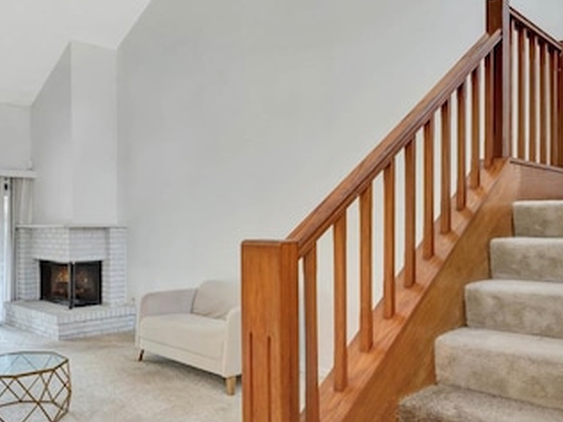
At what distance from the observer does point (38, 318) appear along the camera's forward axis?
588 centimetres

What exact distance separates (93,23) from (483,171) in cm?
517

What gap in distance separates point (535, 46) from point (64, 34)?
5125 mm

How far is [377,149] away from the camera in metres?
1.86

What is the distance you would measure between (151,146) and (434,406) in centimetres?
490

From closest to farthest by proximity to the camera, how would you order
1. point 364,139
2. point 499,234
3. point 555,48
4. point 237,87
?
point 499,234
point 555,48
point 364,139
point 237,87

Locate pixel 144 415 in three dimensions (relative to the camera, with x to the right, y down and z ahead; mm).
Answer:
(-916, 1361, 3517)

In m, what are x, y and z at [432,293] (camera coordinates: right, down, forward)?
(0.53, 0.30, 2.05)

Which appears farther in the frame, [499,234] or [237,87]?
[237,87]

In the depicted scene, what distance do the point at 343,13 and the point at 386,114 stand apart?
93 cm

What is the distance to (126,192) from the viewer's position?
6452 millimetres

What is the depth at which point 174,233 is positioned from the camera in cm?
577

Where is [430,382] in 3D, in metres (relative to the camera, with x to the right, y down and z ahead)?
(0.52, 0.62, 2.04)

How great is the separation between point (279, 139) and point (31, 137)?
3.95m

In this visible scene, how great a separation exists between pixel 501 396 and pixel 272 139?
3.28 meters

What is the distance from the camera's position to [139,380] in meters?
4.29

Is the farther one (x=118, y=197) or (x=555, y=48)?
(x=118, y=197)

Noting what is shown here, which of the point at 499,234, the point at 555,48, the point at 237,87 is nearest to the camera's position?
the point at 499,234

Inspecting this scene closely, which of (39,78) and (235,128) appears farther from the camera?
(39,78)

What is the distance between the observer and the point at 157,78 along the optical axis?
6.05m

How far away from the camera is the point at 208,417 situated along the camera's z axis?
3538mm

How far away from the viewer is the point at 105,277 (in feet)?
20.8

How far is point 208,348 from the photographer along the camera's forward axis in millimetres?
4163
